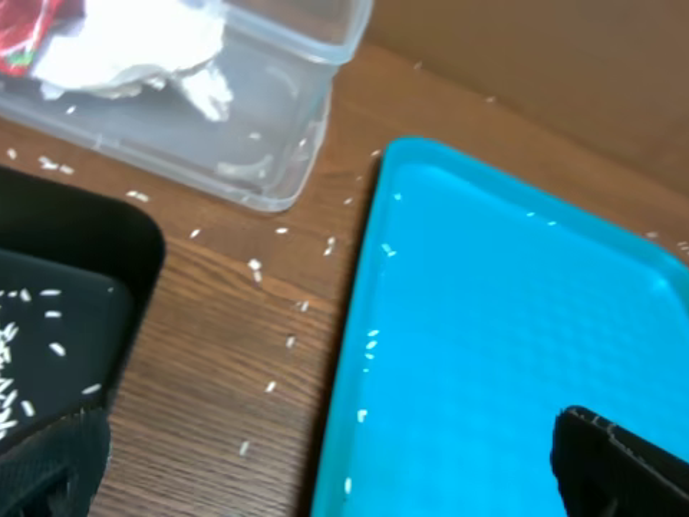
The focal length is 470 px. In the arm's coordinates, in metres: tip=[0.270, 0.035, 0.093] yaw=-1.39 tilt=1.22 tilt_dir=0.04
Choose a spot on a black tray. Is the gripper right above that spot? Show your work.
Black tray: pixel (59, 237)
Going straight down, the gripper lands: below the picture
Gap right in the picture ≈ -0.091 m
Gap up in the picture ≈ 0.100 m
Picture right, in the arm's axes = (cos(yaw), sin(yaw)) = (cos(-1.39), sin(-1.39)) = (0.180, -0.984)
Picture up, in the arm's axes = (-sin(yaw), cos(yaw)) = (0.984, 0.180)
Move = gap right × picture right + gap up × picture up = -0.091 × (0.180, -0.984) + 0.100 × (0.984, 0.180) = (0.082, 0.108) m
New position = tip + move = (0.270, 0.035) + (0.082, 0.108) = (0.352, 0.143) m
Length of the move = √(0.082² + 0.108²) = 0.136 m
Lined up (within 0.02 m)? 0.136 ≥ 0.02, so no
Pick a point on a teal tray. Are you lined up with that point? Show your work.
Teal tray: pixel (527, 315)
Going straight down, the gripper lands: below the picture
Gap right in the picture ≈ 0.176 m
Gap up in the picture ≈ 0.142 m
Picture right, in the arm's axes = (cos(yaw), sin(yaw)) = (cos(-1.39), sin(-1.39)) = (0.180, -0.984)
Picture up, in the arm's axes = (-sin(yaw), cos(yaw)) = (0.984, 0.180)
Move = gap right × picture right + gap up × picture up = 0.176 × (0.180, -0.984) + 0.142 × (0.984, 0.180) = (0.171, -0.148) m
New position = tip + move = (0.270, 0.035) + (0.171, -0.148) = (0.441, -0.113) m
Length of the move = √(0.171² + (-0.148)²) = 0.226 m
Lined up (within 0.02 m)? 0.226 ≥ 0.02, so no
